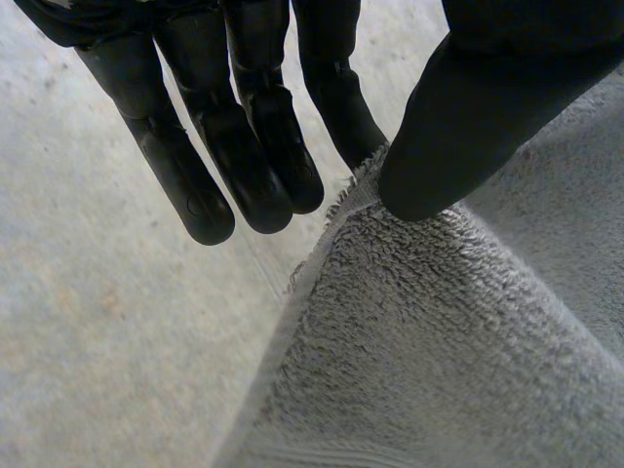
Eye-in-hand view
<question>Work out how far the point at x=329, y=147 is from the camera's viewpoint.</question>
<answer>77.9 cm</answer>
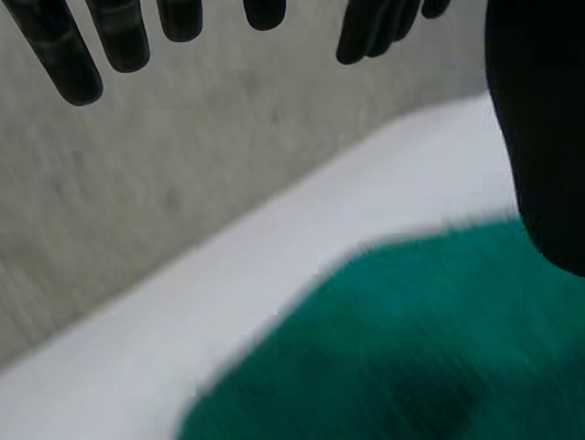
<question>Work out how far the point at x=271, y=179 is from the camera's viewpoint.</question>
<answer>72.5 cm</answer>
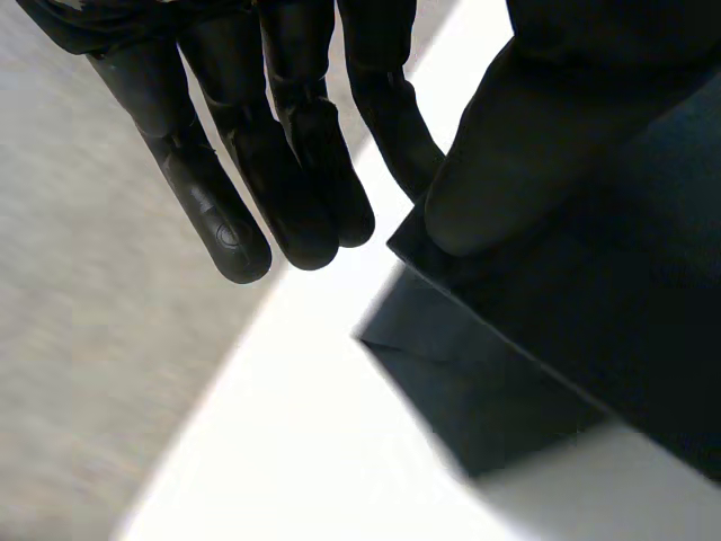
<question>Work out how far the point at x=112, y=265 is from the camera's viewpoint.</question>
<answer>60.3 cm</answer>
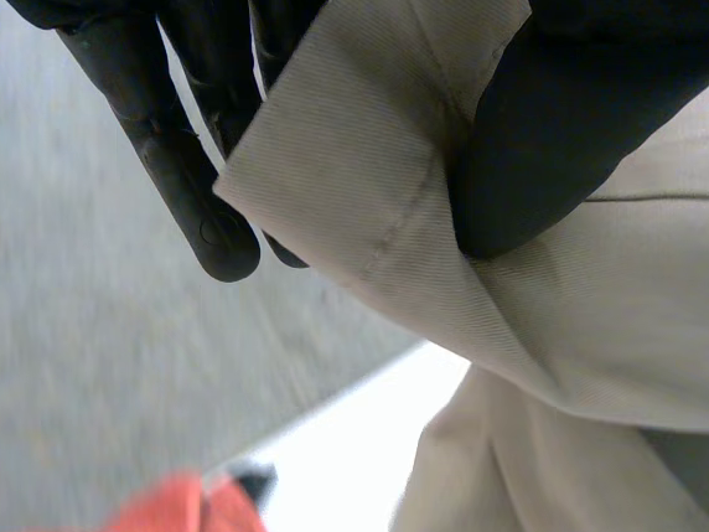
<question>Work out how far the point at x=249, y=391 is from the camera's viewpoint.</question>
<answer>69.6 cm</answer>
